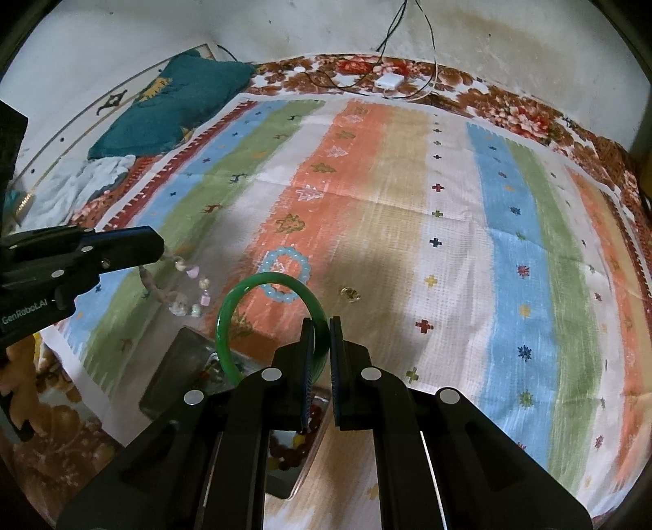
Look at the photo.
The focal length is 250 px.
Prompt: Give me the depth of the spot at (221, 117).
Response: 24.2 in

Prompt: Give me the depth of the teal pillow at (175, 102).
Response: 21.5 in

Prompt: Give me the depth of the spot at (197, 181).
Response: 16.7 in

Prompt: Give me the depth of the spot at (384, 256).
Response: 11.8 in

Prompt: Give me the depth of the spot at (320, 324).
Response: 4.8 in

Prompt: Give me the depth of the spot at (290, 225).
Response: 13.3 in

